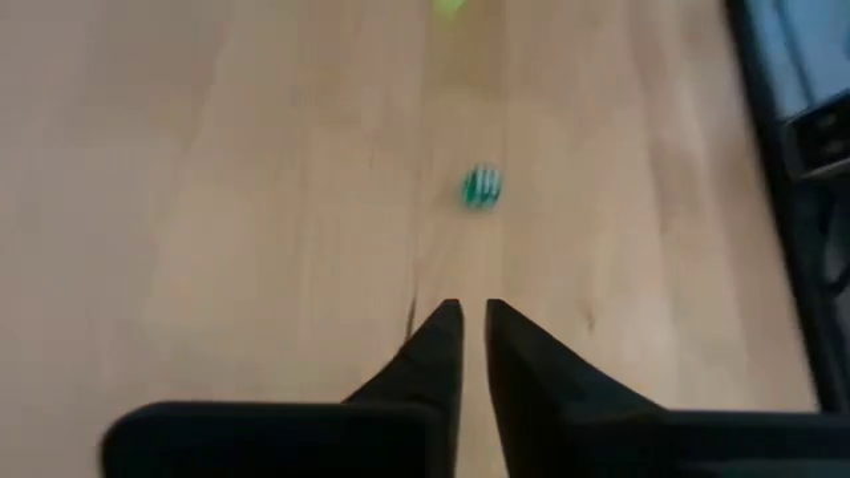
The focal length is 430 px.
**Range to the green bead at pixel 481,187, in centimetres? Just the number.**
21.1

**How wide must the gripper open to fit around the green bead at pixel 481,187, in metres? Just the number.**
0.020

